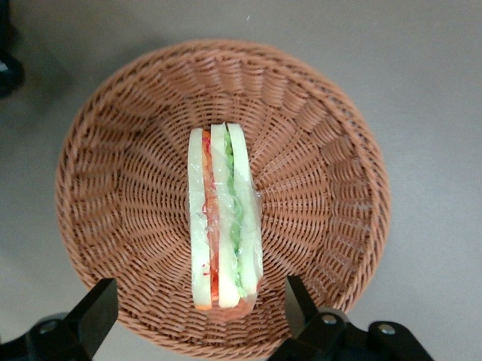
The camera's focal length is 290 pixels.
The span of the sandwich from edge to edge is 2.2 inches.
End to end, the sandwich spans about 6.0 inches.
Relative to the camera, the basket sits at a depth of 10.9 inches.
